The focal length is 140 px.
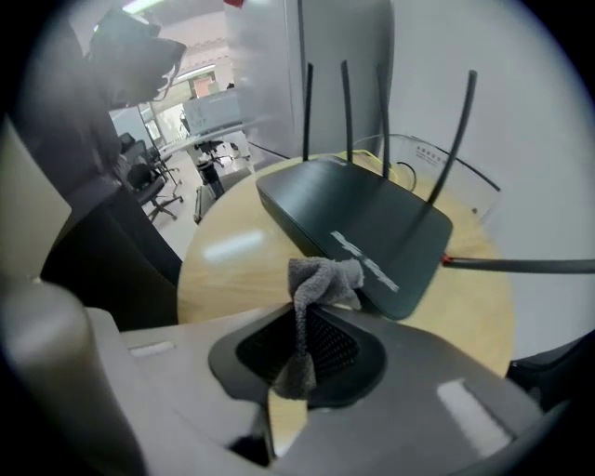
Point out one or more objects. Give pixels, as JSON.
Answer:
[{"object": "grey cloth", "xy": [321, 280]}]

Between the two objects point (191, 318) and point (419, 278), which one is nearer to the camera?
point (419, 278)

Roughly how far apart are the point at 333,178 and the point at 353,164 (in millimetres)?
72

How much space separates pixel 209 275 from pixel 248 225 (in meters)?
0.090

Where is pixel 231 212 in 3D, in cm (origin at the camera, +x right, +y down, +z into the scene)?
(-11.6, -3.8, 22.9)

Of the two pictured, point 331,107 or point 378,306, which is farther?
point 331,107

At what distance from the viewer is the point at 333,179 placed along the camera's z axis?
191mm

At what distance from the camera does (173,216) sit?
4.443ft

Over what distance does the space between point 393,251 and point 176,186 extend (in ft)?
9.435

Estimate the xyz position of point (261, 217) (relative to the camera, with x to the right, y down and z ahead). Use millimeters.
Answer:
(-58, -27, 214)

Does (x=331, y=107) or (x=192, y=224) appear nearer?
(x=331, y=107)

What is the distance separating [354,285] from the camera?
10.6 cm

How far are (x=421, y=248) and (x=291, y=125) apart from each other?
0.429 m

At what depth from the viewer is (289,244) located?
0.175 meters

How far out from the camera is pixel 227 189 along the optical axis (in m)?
0.714

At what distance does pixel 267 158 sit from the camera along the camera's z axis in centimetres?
58.2

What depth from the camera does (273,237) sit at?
0.186m

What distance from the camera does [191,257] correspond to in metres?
0.172
